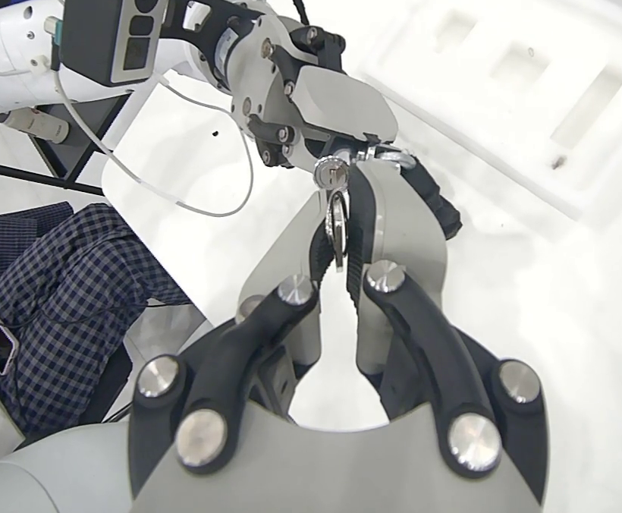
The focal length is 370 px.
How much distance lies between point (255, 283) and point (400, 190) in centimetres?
4.8

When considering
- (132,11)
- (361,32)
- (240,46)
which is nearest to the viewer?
(132,11)

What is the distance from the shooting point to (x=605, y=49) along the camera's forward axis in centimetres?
30.5

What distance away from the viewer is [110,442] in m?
0.441

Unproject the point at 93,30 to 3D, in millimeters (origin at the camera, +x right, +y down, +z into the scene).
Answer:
(-104, -105, 161)

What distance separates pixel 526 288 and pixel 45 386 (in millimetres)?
860

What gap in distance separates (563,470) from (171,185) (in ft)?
2.038

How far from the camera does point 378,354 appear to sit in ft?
0.319

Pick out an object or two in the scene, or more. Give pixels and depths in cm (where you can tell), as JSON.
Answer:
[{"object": "key", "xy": [337, 230], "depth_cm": 10.9}, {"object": "keyhole", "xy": [333, 174]}]

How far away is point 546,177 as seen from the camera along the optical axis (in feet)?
1.075

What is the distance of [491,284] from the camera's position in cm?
38.8

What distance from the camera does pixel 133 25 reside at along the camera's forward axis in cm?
16.5

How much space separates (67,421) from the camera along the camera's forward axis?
813 mm

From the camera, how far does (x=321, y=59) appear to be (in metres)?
0.183

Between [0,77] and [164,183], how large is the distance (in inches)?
12.49

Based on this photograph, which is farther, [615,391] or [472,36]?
[472,36]

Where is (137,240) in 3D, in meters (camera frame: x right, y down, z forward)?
(-0.376, -0.038, 0.827)

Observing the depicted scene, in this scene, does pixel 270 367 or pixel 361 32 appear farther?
pixel 361 32
